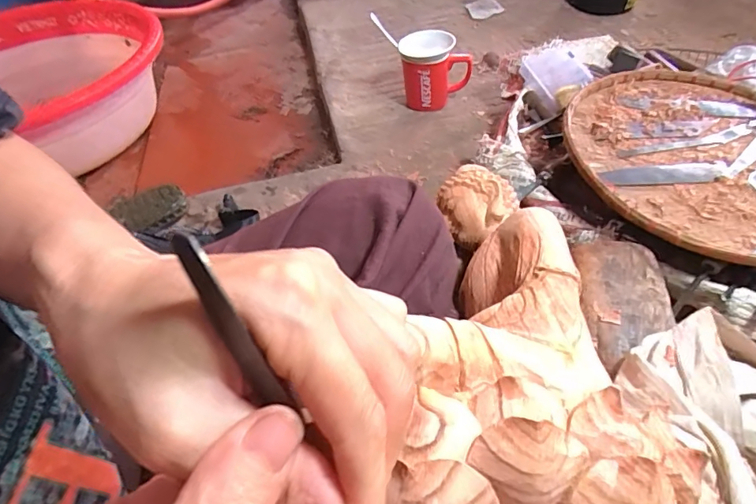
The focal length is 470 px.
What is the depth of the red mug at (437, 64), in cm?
76.8
